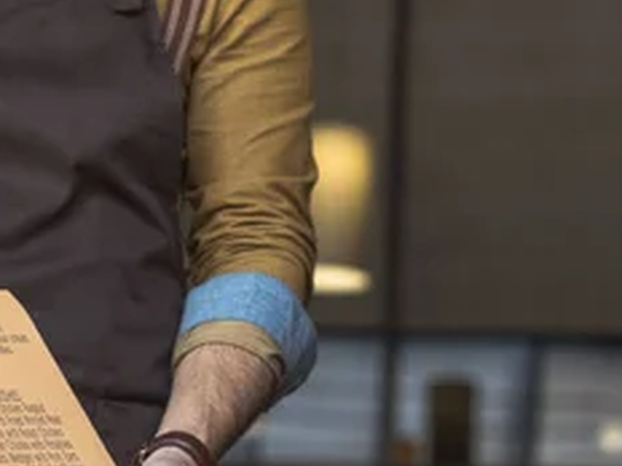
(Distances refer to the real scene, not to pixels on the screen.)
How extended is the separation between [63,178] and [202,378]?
0.20 metres

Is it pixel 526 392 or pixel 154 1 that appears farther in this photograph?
pixel 526 392

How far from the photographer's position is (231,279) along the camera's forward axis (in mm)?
1558

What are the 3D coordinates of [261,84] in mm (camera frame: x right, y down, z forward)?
(-42, -126, 1672)

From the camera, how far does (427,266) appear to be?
8.59 m

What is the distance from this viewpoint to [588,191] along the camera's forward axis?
8331mm

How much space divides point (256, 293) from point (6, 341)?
40 cm

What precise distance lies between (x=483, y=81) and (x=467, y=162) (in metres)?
0.36

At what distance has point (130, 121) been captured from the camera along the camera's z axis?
1.57 meters

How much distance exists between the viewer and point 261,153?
65.1 inches

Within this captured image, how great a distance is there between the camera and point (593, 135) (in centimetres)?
837

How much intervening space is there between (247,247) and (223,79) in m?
0.16

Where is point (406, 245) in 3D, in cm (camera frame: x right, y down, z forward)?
(41, 5, 850)

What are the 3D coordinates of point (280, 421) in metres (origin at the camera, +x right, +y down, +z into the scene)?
(-0.13, 0.81, 8.42)

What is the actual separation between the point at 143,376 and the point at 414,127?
704 centimetres

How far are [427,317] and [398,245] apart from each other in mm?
415

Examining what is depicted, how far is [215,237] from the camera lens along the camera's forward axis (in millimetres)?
1626

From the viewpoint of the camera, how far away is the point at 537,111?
851cm

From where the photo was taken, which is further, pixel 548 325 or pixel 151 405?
pixel 548 325

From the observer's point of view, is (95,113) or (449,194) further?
(449,194)

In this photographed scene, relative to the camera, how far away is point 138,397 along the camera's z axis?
1528 millimetres
